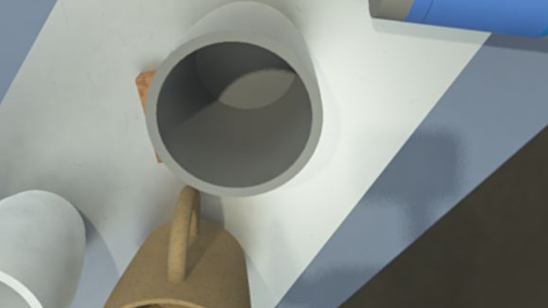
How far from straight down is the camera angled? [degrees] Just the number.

24

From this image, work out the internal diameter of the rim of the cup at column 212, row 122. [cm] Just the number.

7.0

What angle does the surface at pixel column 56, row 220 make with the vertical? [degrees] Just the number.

9

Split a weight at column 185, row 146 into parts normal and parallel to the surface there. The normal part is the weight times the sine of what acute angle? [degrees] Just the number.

1

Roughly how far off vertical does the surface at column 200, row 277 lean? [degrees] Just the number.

3

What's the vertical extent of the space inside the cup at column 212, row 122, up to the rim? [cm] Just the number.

9.6

